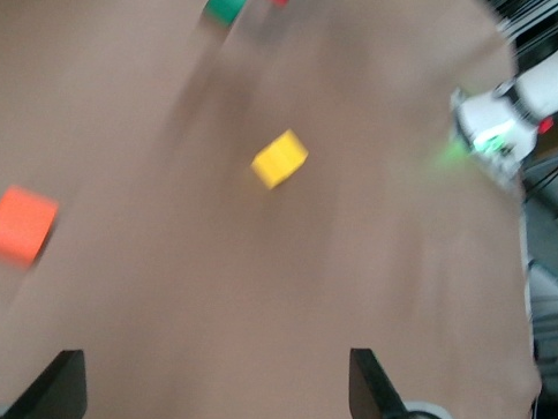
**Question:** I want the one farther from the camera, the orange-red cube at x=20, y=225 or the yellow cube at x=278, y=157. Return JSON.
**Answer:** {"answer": "yellow cube"}

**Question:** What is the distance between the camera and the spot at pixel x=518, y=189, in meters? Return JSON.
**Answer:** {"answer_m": 1.194}

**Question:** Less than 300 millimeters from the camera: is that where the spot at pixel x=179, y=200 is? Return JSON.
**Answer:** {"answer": false}

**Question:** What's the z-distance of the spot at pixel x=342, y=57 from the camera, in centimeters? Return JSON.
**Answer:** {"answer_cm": 94.4}

